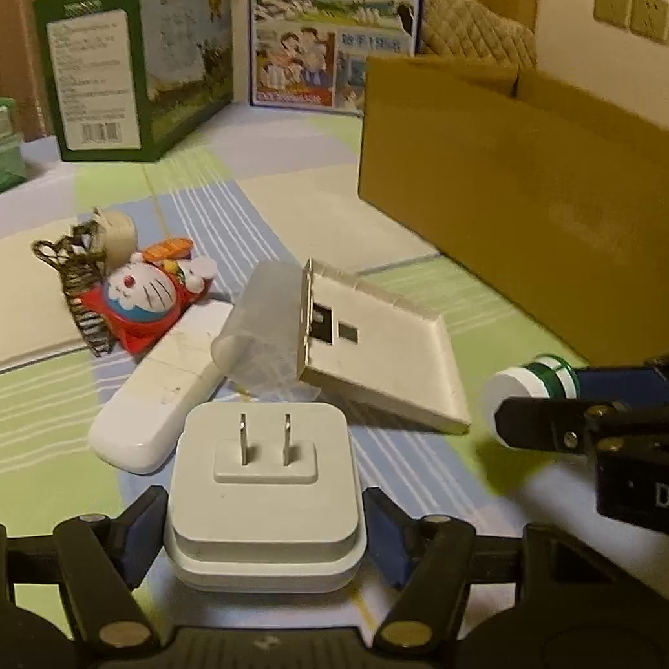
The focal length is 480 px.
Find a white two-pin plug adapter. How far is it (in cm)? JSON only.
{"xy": [266, 491], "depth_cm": 13.4}
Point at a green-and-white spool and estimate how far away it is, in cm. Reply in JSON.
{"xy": [546, 377], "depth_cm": 16.0}
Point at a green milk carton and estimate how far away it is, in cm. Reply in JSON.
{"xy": [137, 53], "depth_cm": 36.8}
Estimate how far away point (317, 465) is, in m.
0.14
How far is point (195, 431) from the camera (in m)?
0.15
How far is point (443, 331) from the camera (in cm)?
25.6
